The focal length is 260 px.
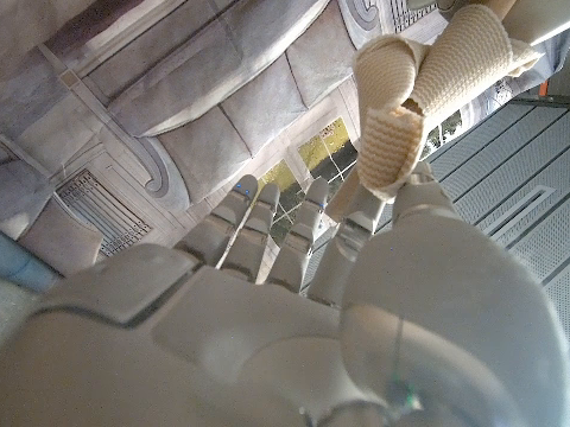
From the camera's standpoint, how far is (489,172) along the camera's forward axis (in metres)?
1.636

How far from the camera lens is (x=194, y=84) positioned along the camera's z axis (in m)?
0.586

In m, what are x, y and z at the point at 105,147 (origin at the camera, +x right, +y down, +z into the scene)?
(-0.382, -0.129, 0.585)

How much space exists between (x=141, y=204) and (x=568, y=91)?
254.0cm

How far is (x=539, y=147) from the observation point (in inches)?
62.25

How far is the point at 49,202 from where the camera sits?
612mm

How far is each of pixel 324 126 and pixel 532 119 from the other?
1942mm

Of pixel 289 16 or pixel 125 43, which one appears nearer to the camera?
pixel 125 43

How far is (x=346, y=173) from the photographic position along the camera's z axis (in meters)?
0.773

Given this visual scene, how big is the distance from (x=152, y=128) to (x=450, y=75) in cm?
59.1

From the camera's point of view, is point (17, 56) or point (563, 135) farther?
point (563, 135)

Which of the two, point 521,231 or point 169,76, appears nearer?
point 169,76

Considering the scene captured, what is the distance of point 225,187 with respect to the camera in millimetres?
684

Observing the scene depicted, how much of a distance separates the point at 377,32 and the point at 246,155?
1.472 feet

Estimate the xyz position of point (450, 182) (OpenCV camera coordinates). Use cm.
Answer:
(111.2, -19.3, 172.9)

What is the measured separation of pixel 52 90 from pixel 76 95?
1.47 inches

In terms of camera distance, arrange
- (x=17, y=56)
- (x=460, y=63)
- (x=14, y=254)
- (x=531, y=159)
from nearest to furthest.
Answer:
(x=460, y=63) → (x=17, y=56) → (x=14, y=254) → (x=531, y=159)

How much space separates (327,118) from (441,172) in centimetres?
148.9

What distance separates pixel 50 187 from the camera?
605 mm

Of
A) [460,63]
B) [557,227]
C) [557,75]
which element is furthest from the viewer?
[557,75]

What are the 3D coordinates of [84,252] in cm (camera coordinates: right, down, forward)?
(-48.2, 8.7, 65.7)

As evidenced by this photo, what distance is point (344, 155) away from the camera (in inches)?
30.04

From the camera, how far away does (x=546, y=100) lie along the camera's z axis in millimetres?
1795
